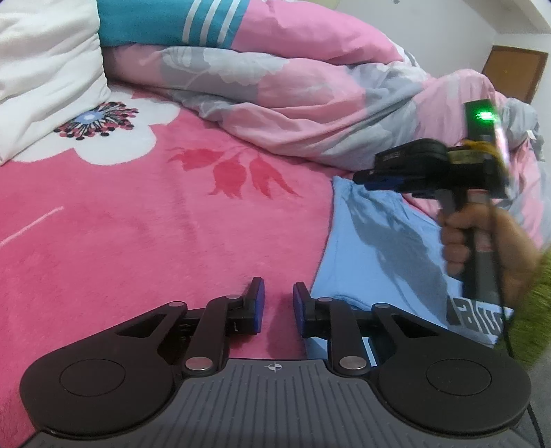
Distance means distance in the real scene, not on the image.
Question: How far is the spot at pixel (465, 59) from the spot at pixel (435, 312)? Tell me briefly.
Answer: Looks like 2771 millimeters.

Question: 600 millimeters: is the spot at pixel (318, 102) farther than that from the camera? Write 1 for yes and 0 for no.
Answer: 0

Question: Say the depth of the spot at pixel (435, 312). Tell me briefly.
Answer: The spot at pixel (435, 312) sits about 195 millimeters away.

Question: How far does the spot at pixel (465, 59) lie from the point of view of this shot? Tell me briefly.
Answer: The spot at pixel (465, 59) sits about 1621 millimeters away.

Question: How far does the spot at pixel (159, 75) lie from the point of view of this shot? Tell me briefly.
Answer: Estimated at 297 millimeters.

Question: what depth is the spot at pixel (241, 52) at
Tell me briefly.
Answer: Looks like 304 millimeters.

